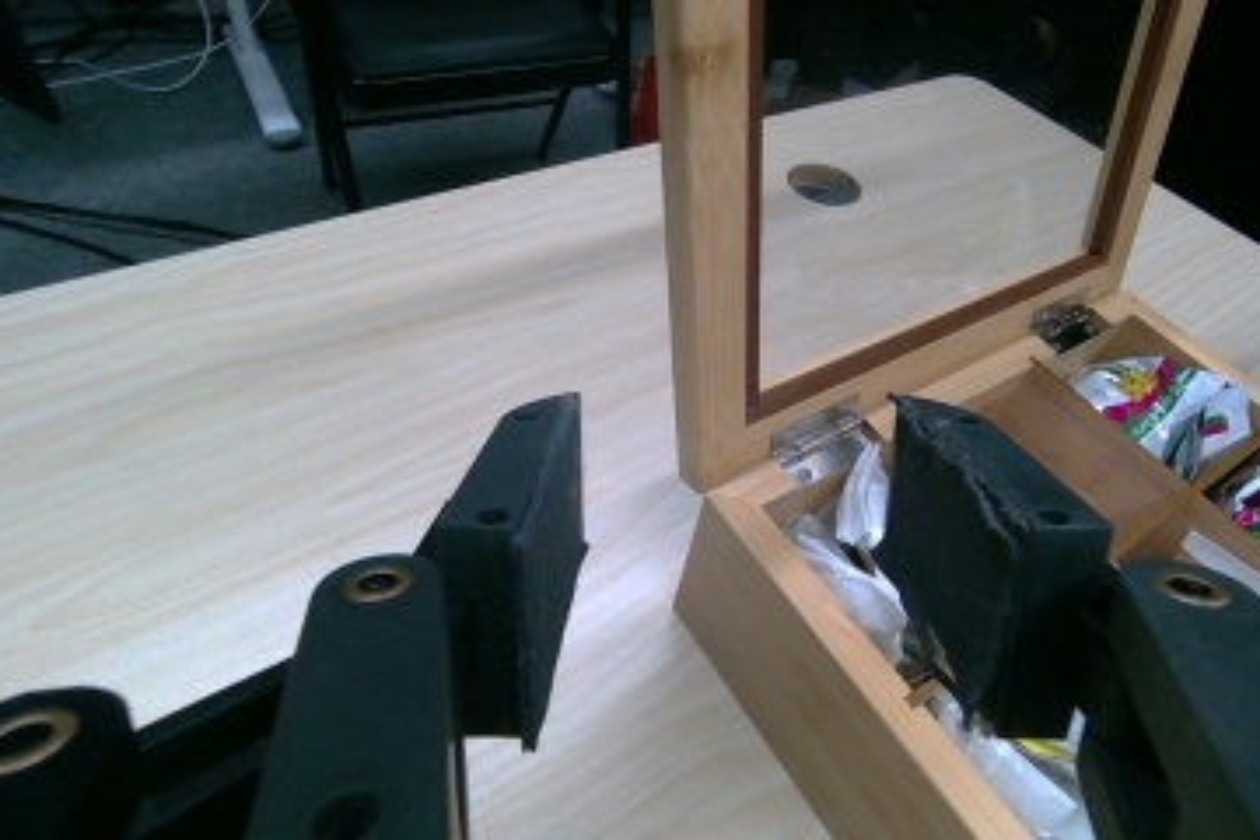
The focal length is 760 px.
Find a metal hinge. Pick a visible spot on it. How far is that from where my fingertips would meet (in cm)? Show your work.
Where the fingertips would meet: at (740, 470), depth ≈ 11.4 cm
Metal hinge: at (820, 442), depth ≈ 25.0 cm
Forward = object depth - fingertip depth = 25.0 - 11.4 = 13.6 cm
Right of the fingertips ≈ 3.8 cm
Down from the fingertips ≈ 0.0 cm
Distance = √(forward² + right² + down²) = √(13.6² + 3.8² + 0.0²) = 14.1 cm
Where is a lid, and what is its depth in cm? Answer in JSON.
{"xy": [890, 218], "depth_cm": 23.6}
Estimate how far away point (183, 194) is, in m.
1.405
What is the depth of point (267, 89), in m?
1.577
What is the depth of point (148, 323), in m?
0.344
